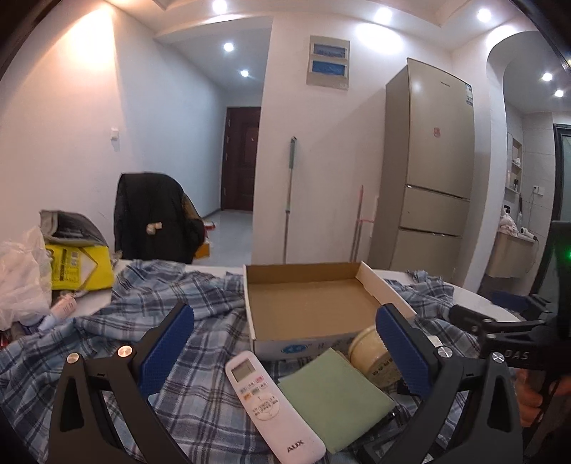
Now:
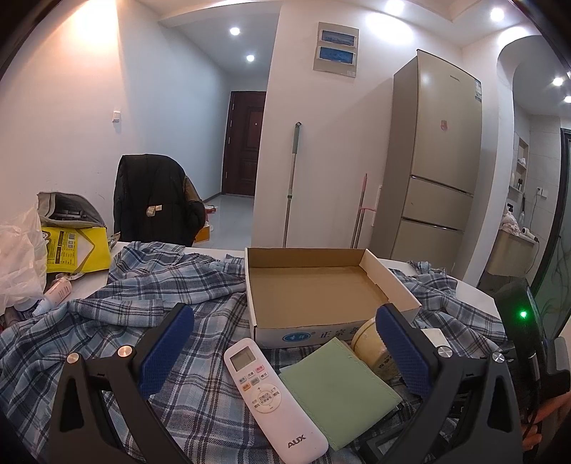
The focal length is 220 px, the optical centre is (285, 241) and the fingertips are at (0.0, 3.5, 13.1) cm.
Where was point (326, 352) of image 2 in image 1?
[322, 362]
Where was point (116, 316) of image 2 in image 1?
[121, 331]
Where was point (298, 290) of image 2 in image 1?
[295, 304]
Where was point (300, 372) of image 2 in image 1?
[297, 381]
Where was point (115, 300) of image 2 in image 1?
[120, 317]
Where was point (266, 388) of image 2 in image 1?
[265, 396]
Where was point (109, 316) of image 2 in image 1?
[114, 332]
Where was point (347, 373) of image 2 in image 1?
[342, 381]
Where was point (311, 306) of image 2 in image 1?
[309, 318]
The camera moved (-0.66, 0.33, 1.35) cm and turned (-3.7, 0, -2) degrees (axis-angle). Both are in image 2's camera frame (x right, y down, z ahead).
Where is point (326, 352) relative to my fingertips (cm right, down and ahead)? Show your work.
In image 1: (322, 362)
Lens distortion: too large to triangulate
Depth by eye ≈ 19.2 cm
Right of the camera ≈ 4.1 cm
Down from the camera ≈ 10.9 cm
From the fingertips = (right, down, depth) − fingertips = (4.1, 10.9, 19.2) − (0.0, 3.5, 13.1) = (4.1, 7.4, 6.1) cm
Would the fingertips close on that exact spot? no
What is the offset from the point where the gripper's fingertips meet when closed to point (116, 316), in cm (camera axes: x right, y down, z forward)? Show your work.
In image 1: (121, 331)
Lens distortion: too large to triangulate
Depth by eye ≈ 19.8 cm
Right of the camera ≈ -20.6 cm
Down from the camera ≈ 9.2 cm
From the fingertips = (right, down, depth) − fingertips = (-20.6, 9.2, 19.8) − (0.0, 3.5, 13.1) = (-20.6, 5.7, 6.7) cm
Would the fingertips close on that exact spot? no
